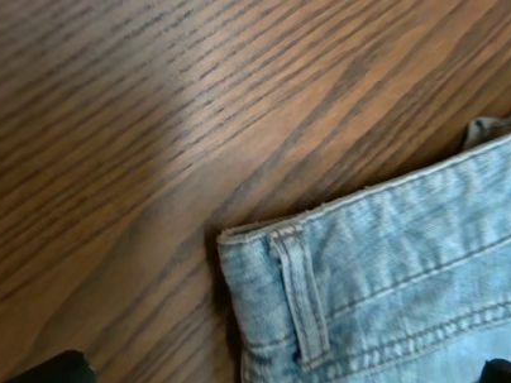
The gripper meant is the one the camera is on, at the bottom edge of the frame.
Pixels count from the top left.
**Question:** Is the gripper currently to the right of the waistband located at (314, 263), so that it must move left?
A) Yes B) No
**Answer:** B

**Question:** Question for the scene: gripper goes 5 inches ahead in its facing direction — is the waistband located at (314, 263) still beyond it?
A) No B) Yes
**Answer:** A

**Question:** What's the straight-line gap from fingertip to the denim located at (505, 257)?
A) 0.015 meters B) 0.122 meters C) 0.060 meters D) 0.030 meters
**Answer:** B

